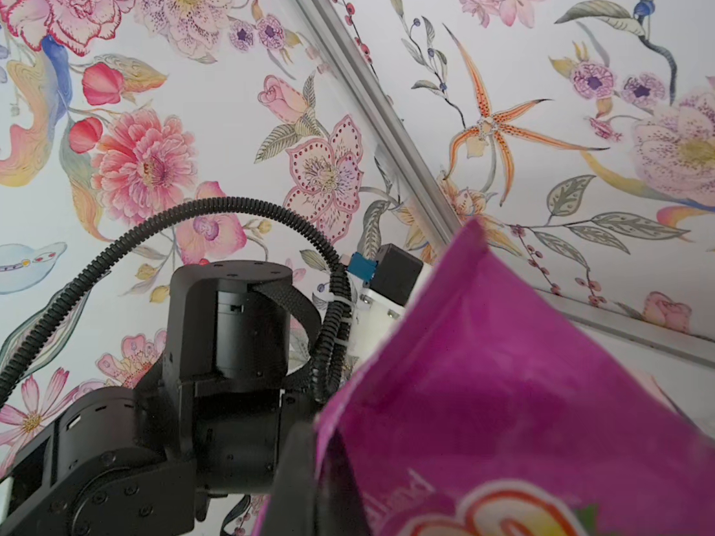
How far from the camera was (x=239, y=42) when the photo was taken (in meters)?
0.510

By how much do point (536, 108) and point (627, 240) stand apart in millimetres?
181

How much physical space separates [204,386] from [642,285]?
531 millimetres

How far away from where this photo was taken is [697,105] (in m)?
0.369

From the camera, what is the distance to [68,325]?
0.480 metres

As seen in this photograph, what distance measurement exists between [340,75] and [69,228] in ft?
1.296

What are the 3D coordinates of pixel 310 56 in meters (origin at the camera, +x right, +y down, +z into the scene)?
(-0.066, -0.276, 0.567)

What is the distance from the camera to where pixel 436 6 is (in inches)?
17.52

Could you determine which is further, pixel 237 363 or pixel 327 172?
pixel 327 172

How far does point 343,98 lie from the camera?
1.995ft

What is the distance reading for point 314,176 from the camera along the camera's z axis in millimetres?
609

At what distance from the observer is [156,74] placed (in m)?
0.468

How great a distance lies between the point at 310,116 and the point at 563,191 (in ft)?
1.085

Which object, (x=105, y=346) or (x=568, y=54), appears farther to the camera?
(x=105, y=346)

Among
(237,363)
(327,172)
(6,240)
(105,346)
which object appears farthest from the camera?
(327,172)

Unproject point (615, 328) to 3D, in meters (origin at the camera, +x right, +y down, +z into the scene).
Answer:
(0.323, 0.066, 0.611)

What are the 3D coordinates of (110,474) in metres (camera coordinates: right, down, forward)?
(-0.117, 0.090, 0.207)

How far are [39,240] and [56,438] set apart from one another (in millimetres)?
304

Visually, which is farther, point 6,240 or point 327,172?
point 327,172

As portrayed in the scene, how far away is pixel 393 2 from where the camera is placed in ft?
1.559

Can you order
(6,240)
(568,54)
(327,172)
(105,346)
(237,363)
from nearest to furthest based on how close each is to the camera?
(237,363) → (568,54) → (6,240) → (105,346) → (327,172)

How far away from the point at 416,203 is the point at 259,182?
0.890ft

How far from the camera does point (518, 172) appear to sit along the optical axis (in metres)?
0.558
